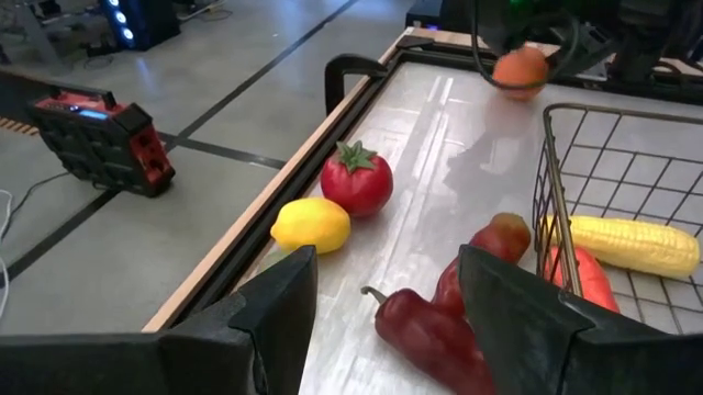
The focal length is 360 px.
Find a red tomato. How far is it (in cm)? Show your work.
Position in the image: (357, 176)
Opposite edges: (327, 159), (387, 201)
Apparent size = √((387 - 327)² + (201 - 159)²) = 73 px
Physical size ≈ 7.0 cm
Depth = focal length × physical size / apparent size = 360 × 7.0 / 73 = 34.5 cm
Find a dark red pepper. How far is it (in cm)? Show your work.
Position in the image: (431, 335)
Opposite edges: (413, 363), (446, 314)
Apparent size = √((446 - 413)² + (363 - 314)²) = 59 px
Physical size ≈ 4.0 cm
Depth = focal length × physical size / apparent size = 360 × 4.0 / 59 = 24.4 cm
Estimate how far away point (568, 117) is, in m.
0.503
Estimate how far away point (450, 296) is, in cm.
27.2
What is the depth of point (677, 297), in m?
0.296
